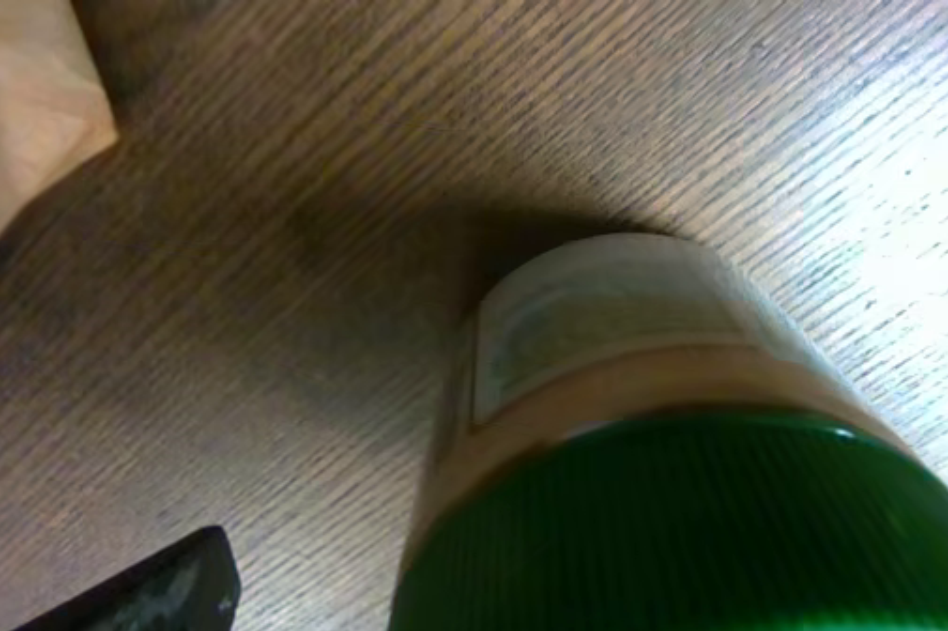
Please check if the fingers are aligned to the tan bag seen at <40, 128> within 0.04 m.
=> No.
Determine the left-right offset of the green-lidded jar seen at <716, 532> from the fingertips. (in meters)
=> right by 0.012
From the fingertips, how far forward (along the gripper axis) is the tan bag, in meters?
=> 0.022
